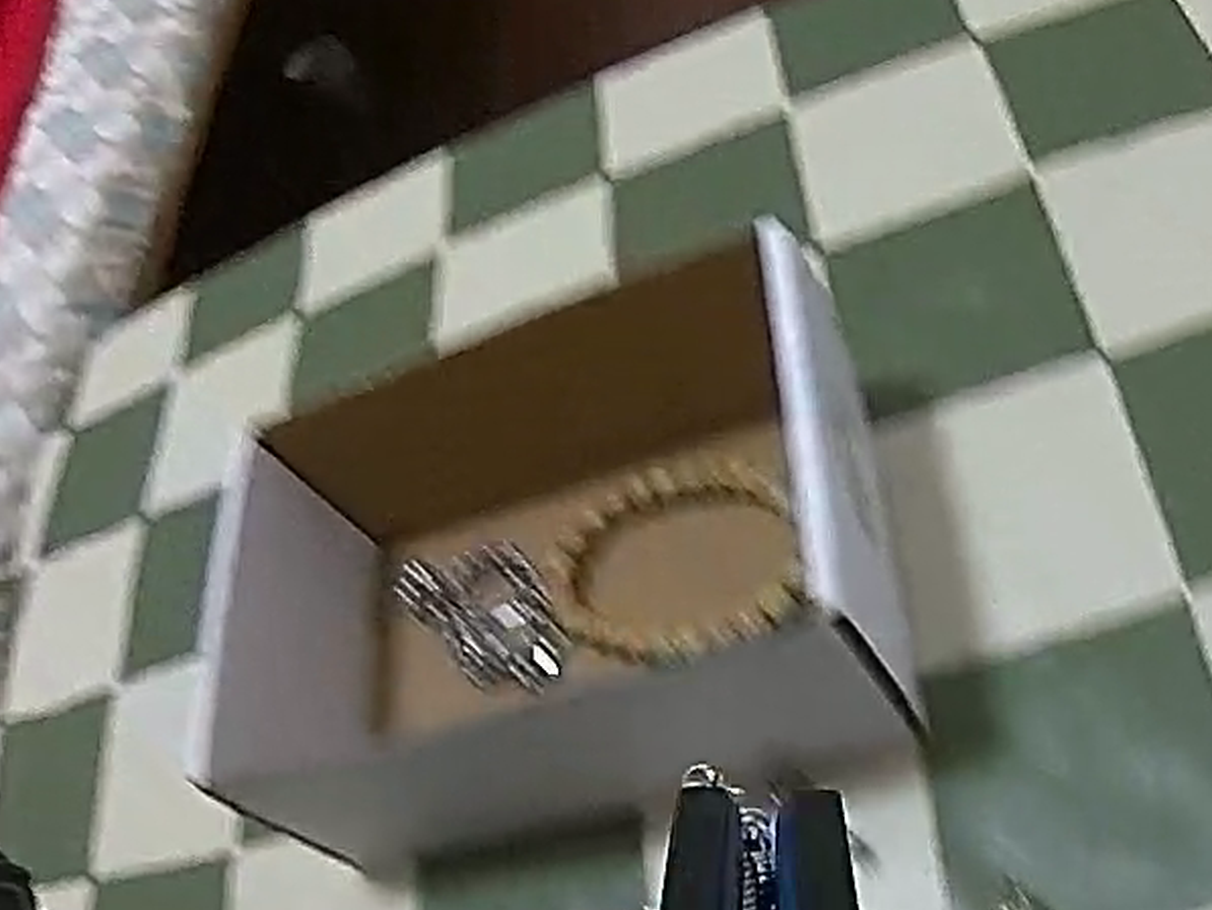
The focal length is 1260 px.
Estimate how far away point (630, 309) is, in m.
0.350
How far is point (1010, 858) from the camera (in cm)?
28.9
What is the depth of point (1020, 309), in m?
0.372
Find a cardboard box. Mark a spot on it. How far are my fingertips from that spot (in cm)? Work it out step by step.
Where the fingertips would meet: pixel (766, 850), depth ≈ 12.9 cm
Cardboard box: pixel (431, 778), depth ≈ 31.0 cm
Ahead = object depth - fingertip depth = 31.0 - 12.9 = 18.1 cm
Right of the fingertips ≈ -8.5 cm
Down from the fingertips ≈ 3.4 cm
Distance = √(ahead² + right² + down²) = √(18.1² + (-8.5)² + 3.4²) = 20.3 cm
